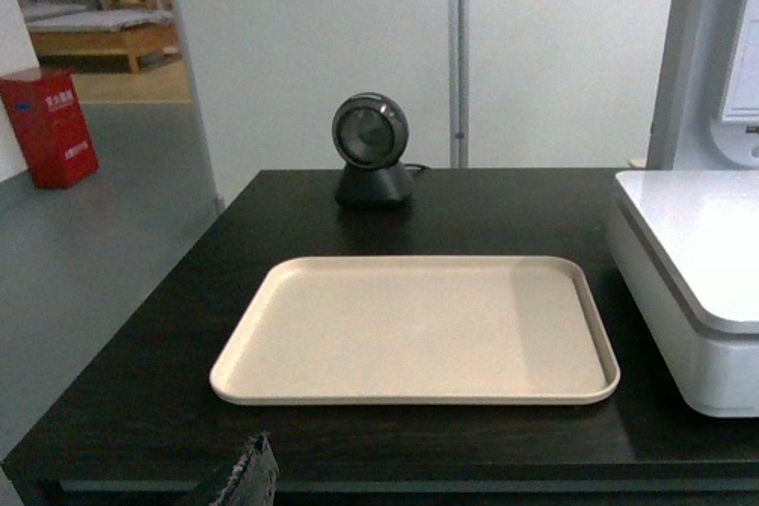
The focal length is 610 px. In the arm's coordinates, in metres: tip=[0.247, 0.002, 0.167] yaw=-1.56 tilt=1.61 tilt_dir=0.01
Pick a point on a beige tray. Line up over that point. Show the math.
Beige tray: at (385, 330)
Where the gripper would land: below the picture
Offset right in the picture ≈ -0.069 m
Offset up in the picture ≈ 0.368 m
Picture right, in the arm's axes = (cos(yaw), sin(yaw)) = (cos(-1.56), sin(-1.56)) = (0.011, -1.000)
Picture up, in the arm's axes = (-sin(yaw), cos(yaw)) = (1.000, 0.011)
Move = offset right × picture right + offset up × picture up = -0.069 × (0.011, -1.000) + 0.368 × (1.000, 0.011) = (0.367, 0.073) m
Goal = tip + move = (0.247, 0.002) + (0.367, 0.073) = (0.614, 0.075) m
Distance to move = √(0.367² + 0.073²) = 0.374 m
Lined up already (within 0.02 m)? 0.374 ≥ 0.02, so no
